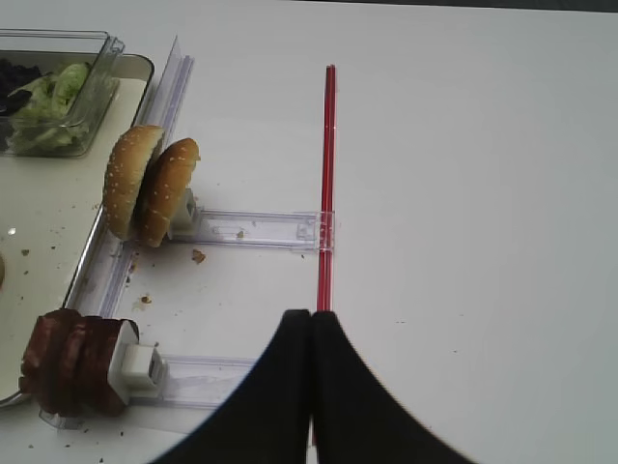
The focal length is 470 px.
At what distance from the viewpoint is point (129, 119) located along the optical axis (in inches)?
18.75

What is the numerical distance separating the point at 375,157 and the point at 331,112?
0.244 ft

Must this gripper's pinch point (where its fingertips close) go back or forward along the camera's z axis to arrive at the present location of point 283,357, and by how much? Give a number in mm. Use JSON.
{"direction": "back", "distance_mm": 31}

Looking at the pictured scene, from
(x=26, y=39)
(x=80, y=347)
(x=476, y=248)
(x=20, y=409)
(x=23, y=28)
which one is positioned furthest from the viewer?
(x=23, y=28)

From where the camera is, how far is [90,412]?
1.017 ft

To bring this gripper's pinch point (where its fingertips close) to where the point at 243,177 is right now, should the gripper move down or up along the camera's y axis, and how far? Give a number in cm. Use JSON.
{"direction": "up", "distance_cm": 6.2}

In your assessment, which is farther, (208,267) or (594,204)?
(594,204)

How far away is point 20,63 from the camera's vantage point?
0.489 meters

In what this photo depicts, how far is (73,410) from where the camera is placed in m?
0.283

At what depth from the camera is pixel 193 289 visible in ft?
1.200

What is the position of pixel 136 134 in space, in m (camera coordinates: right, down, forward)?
(-0.123, -0.058, 0.333)

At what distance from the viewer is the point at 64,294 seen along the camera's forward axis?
35.8 centimetres

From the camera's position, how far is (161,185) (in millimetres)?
328

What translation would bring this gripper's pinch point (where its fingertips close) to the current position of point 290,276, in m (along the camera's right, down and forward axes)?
(-0.017, 0.022, 0.253)

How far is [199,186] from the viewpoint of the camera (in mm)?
429

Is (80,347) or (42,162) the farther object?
(42,162)

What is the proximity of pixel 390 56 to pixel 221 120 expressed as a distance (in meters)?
0.215

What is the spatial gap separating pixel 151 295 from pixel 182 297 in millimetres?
23

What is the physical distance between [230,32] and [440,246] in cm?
36.1

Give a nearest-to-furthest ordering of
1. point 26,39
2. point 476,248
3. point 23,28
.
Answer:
point 476,248 → point 26,39 → point 23,28

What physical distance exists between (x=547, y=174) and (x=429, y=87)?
15.5 centimetres

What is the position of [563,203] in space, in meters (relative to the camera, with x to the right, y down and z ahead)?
(0.228, -0.013, 0.431)

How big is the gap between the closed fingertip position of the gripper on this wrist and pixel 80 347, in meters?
0.210

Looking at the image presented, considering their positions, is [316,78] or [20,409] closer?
[20,409]

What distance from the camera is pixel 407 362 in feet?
1.109

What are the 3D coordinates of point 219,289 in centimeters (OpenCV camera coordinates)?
(-7.2, 5.6, 36.7)

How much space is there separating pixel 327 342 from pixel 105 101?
45.5 centimetres
